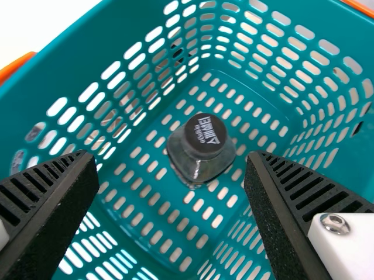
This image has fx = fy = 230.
| closer one (the spot at (x=215, y=107), the spot at (x=92, y=243)) | The spot at (x=92, y=243). |
| more distant of the spot at (x=89, y=104) / the spot at (x=32, y=46) | The spot at (x=32, y=46). |
| the black-capped bottle seen at (x=197, y=168) z-depth | 223 mm. |
| camera-to-spot at (x=188, y=210) distance | 340 mm. |
| estimated 3D distance, the spot at (x=188, y=210) to the black-capped bottle seen at (x=197, y=168) | 140 mm. |
| d(the spot at (x=119, y=32), the spot at (x=215, y=107)) | 215 mm. |
